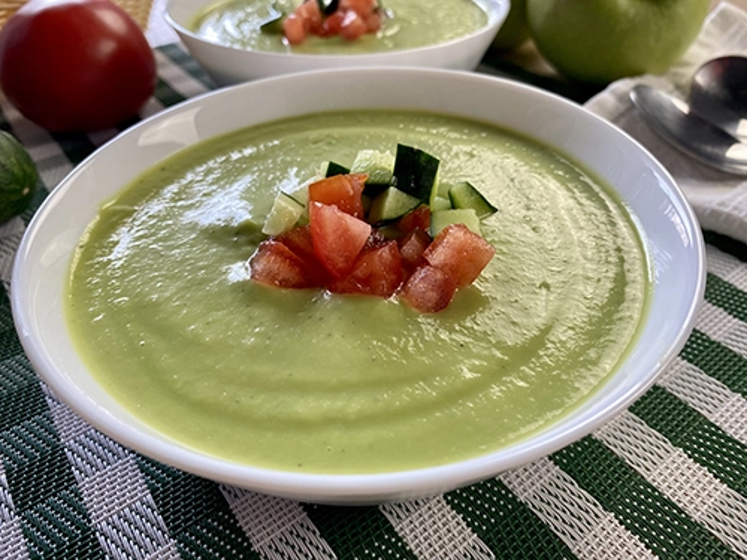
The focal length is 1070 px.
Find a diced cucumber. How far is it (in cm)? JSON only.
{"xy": [416, 172], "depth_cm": 26.3}
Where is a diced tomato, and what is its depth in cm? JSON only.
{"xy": [336, 238], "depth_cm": 25.1}
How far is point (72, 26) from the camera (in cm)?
34.4
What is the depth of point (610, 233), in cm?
26.8
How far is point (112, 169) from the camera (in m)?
0.29
